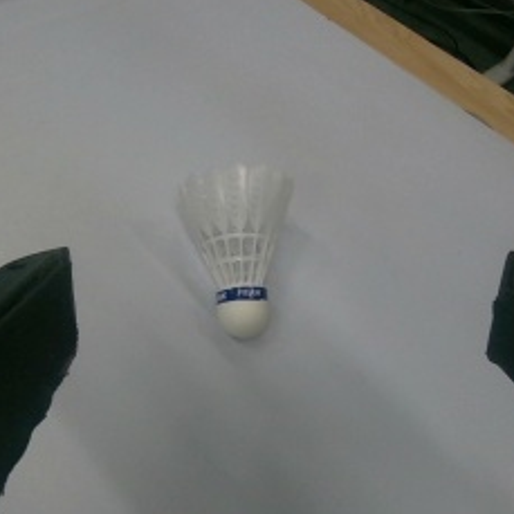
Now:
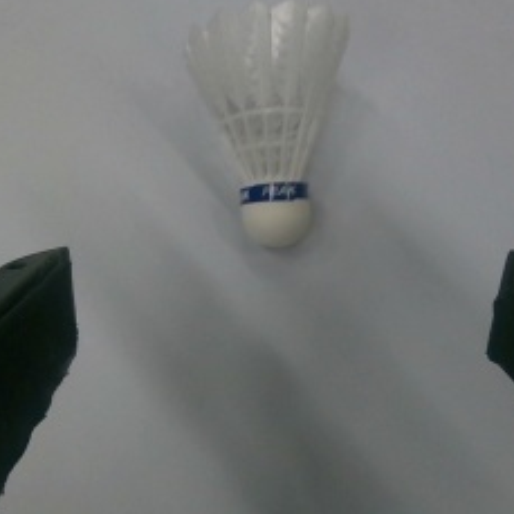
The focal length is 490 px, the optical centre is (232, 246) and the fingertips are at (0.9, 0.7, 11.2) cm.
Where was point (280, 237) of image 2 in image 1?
[247, 328]
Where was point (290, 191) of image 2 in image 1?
[256, 294]
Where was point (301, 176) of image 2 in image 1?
[263, 284]
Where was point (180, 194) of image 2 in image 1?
[167, 299]
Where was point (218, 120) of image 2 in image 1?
[200, 243]
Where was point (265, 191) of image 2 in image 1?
[238, 293]
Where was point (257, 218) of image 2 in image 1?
[229, 313]
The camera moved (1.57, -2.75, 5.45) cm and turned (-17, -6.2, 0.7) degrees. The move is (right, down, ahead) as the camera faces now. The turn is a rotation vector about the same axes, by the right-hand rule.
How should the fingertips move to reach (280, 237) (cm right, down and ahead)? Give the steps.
Match in image 1: (247, 328)
Lens distortion: small
Corrected for the turn = (247, 328) rotated by (17, 6.2, -0.7) degrees = (301, 181)
Disparity in y = 181 - 237 = -56 px
Pixels from centre = 181 - 246 = -65 px
Depth = (focal length * move down - pixels from centre * move ahead) / disparity = (490 * (-2.75) - (-65) * 5.45) / (-56) = (-1347.5 - (-354.25)) / (-56) = -993.25 / (-56) = 17.7 cm
Right of the camera = (x - centre x) * depth / focal length = (280 - 232) * 17.7 / 490 = 1.7 cm
Down from the camera = (y - centre y) * depth / focal length = (237 - 246) * 17.7 / 490 = -0.3 cm
From the fingertips = (right, down, depth) - fingertips = (1.7, -0.3, 17.7) - (0.9, 0.7, 11.2) = (0.8, -1.0, 6.5) cm
Would closing now pinch that exact spot? no
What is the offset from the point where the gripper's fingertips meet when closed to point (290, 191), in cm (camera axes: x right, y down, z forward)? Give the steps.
Match in image 1: (256, 294)
Lens distortion: small
Corrected for the turn = (256, 294) rotated by (17, 6.2, -0.7) degrees = (311, 146)
Disparity in y = 146 - 191 = -45 px
Pixels from centre = 146 - 246 = -100 px
Depth = (focal length * move down - pixels from centre * move ahead) / disparity = (490 * (-2.75) - (-100) * 5.45) / (-45) = (-1347.5 - (-545)) / (-45) = -802.5 / (-45) = 17.8 cm
Right of the camera = (x - centre x) * depth / focal length = (290 - 232) * 17.8 / 490 = 2.1 cm
Down from the camera = (y - centre y) * depth / focal length = (191 - 246) * 17.8 / 490 = -2.0 cm
From the fingertips = (right, down, depth) - fingertips = (2.1, -2.0, 17.8) - (0.9, 0.7, 11.2) = (1.2, -2.7, 6.6) cm
Would closing now pinch that exact spot? no
